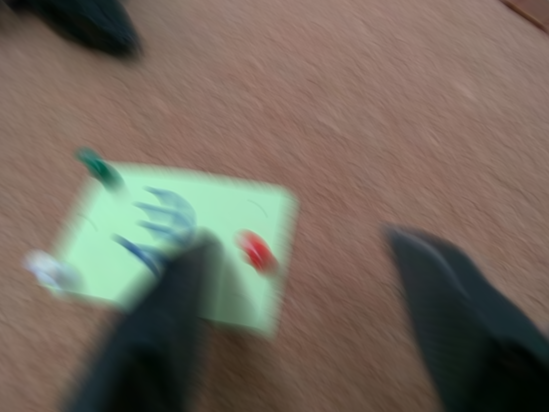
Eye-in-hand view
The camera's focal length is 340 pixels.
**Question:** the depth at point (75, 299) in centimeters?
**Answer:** 10.6 centimeters.

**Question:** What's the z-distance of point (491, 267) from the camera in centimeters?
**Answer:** 10.8 centimeters.

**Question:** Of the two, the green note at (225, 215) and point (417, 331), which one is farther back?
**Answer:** The green note at (225, 215).

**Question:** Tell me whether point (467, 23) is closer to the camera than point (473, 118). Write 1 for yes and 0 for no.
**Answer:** 0

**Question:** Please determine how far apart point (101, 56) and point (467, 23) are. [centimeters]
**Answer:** 18.5 centimeters.

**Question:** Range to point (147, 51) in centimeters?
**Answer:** 16.6 centimeters.

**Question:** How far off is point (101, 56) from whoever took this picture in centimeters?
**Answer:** 16.5 centimeters.

